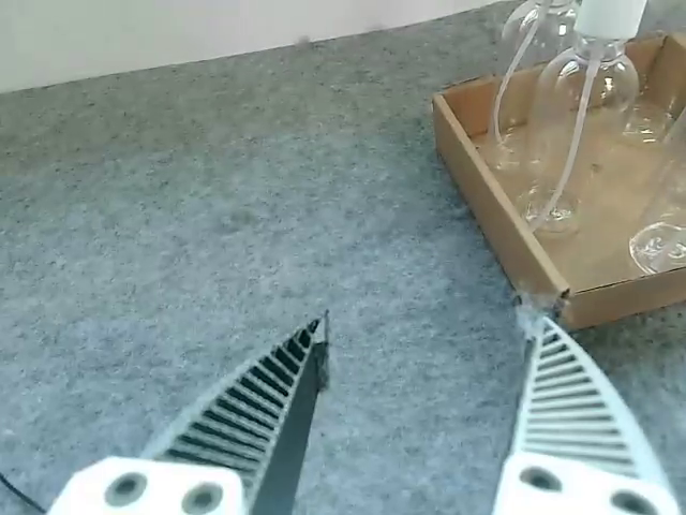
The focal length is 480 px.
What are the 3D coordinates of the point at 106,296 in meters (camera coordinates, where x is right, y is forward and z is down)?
(-0.141, 0.289, 0.024)

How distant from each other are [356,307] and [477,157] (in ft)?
0.34

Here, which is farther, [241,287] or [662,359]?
[241,287]

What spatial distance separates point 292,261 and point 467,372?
0.12 metres

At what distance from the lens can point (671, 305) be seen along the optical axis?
0.773 ft

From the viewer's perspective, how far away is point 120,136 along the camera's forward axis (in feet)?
1.25

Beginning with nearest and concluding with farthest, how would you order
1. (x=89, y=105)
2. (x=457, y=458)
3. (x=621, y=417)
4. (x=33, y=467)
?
1. (x=621, y=417)
2. (x=457, y=458)
3. (x=33, y=467)
4. (x=89, y=105)

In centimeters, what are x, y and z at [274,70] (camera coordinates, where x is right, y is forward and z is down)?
(-5.7, 40.8, -15.6)

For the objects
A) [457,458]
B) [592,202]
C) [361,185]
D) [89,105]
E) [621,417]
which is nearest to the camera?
[621,417]

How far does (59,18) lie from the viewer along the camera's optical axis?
402 mm

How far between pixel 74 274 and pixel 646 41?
383mm

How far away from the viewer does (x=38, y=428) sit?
0.24 metres

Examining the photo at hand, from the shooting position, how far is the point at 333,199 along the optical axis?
1.016ft

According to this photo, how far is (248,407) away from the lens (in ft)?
0.32

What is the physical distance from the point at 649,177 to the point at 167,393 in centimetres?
29.3

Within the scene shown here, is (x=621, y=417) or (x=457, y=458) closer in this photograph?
(x=621, y=417)

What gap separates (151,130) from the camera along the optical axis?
0.38 metres

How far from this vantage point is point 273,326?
260 millimetres

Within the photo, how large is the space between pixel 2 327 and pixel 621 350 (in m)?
0.34

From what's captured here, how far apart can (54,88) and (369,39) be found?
0.29 metres

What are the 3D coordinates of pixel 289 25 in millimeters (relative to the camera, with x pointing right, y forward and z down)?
(-46, 416, -198)

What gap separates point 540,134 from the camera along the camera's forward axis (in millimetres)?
235
